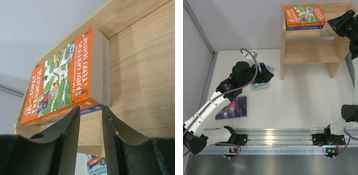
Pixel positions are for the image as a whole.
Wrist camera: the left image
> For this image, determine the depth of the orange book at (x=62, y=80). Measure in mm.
235 mm
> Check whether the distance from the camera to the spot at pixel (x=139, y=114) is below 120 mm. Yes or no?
no
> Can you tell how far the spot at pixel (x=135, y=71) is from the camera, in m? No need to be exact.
0.19 m
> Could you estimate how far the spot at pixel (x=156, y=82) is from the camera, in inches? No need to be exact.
6 in
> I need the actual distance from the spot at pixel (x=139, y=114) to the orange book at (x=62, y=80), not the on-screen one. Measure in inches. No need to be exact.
5 in
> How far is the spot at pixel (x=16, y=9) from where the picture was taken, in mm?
408 mm
